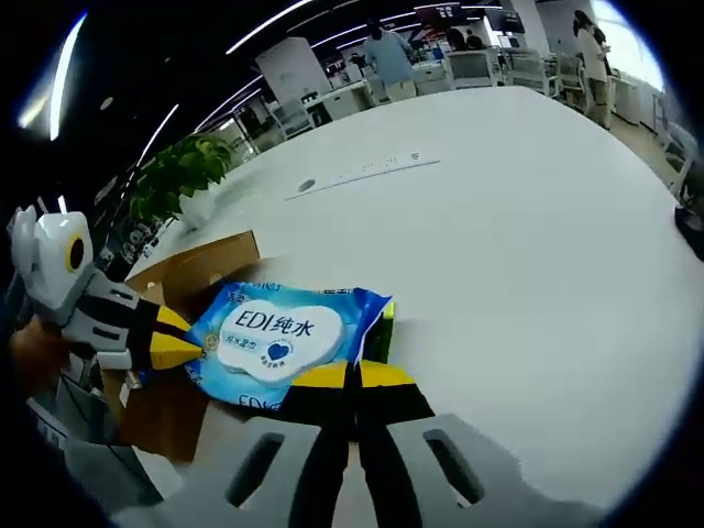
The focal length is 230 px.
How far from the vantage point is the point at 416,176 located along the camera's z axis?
30.7 centimetres

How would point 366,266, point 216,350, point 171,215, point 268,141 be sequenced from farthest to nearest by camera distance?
point 268,141 > point 171,215 > point 366,266 > point 216,350

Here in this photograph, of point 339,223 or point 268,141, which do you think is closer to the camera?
point 339,223

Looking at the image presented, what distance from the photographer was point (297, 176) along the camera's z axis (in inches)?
19.73

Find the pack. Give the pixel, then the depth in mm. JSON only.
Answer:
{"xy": [277, 339], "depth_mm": 152}

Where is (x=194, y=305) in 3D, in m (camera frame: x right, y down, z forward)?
(-0.172, 0.049, 0.206)

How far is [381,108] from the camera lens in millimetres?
709

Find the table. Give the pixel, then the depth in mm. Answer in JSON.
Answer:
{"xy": [528, 242], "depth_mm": 168}

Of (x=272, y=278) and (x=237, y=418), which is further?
(x=272, y=278)

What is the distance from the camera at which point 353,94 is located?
2.39 metres

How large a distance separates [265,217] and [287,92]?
5.54 meters

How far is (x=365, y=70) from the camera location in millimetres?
3728

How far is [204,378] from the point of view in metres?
0.13

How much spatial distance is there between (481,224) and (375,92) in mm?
2854

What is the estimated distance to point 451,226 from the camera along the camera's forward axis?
0.22 metres

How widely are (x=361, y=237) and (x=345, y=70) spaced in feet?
17.81

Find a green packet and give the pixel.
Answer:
(382, 328)

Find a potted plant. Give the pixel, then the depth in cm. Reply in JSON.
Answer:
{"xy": [176, 176], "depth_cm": 49.0}

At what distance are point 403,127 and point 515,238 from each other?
1.377 ft

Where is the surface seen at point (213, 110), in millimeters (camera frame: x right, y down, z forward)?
(-3672, -3956, 4350)

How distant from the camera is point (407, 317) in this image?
176 mm
